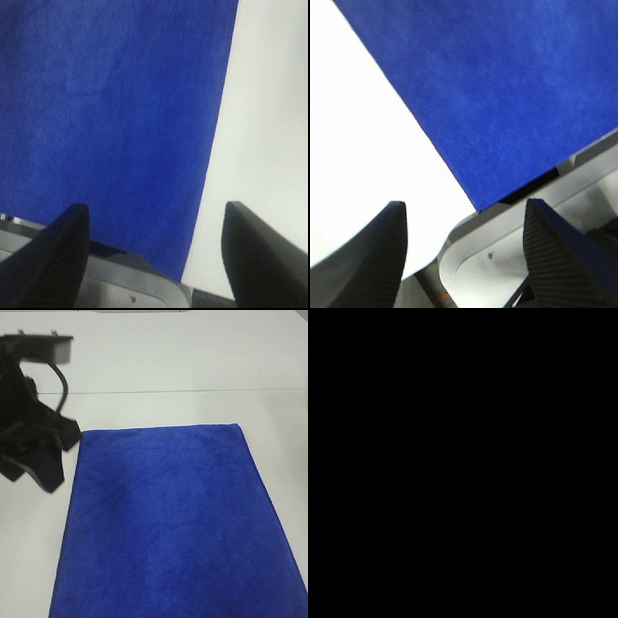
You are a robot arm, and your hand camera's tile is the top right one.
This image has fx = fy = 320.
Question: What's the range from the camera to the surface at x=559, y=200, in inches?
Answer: Roughly 21.5 in

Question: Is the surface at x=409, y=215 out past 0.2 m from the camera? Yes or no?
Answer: Yes

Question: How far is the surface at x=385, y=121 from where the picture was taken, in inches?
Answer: Roughly 11.3 in

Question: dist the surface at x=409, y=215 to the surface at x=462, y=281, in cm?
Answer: Roughly 30.4 cm

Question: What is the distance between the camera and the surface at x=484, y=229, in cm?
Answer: Roughly 55.3 cm

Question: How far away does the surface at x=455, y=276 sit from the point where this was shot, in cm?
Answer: Roughly 56.6 cm

